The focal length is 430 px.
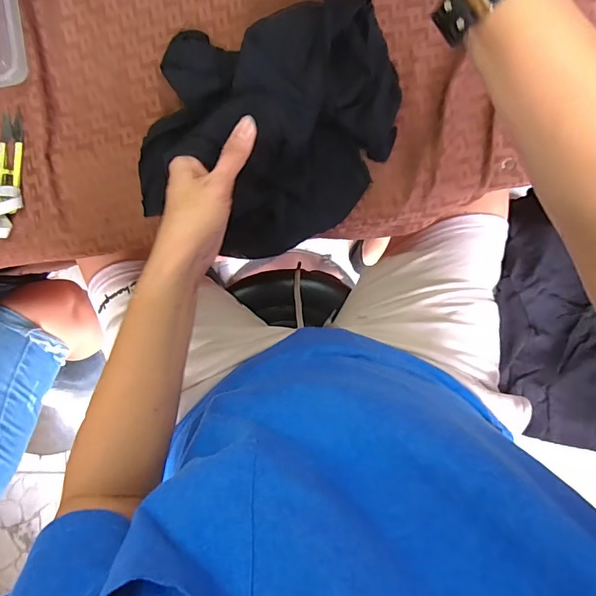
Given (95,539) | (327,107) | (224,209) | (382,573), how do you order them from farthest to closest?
(327,107) → (224,209) → (95,539) → (382,573)

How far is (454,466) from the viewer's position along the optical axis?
0.252 metres

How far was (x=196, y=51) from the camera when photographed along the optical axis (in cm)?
37.6

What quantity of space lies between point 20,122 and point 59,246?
0.417 ft

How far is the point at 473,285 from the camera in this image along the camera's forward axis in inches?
21.26

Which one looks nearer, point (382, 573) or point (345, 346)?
point (382, 573)

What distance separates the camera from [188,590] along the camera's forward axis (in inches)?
8.24

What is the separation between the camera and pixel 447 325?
1.724ft

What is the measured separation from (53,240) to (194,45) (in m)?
0.231

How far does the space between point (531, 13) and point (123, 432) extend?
15.20 inches

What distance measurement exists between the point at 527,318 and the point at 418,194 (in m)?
0.241

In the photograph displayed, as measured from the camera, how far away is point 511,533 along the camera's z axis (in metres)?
0.220

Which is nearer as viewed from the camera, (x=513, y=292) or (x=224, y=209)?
(x=224, y=209)

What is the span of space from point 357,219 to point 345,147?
0.072 meters

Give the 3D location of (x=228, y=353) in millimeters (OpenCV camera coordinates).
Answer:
(-88, 67, 526)

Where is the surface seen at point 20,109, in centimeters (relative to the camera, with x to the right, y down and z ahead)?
(-27.3, -18.6, 38.2)

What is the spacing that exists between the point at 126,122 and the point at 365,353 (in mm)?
336

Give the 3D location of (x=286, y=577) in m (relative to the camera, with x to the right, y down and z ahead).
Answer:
(-0.007, 0.142, 0.228)

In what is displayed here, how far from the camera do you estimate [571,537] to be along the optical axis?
0.672ft

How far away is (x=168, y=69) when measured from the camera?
15.15 inches

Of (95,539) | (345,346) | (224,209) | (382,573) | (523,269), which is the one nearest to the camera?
(382,573)

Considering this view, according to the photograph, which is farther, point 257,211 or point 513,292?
point 513,292

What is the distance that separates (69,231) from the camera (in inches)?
15.63
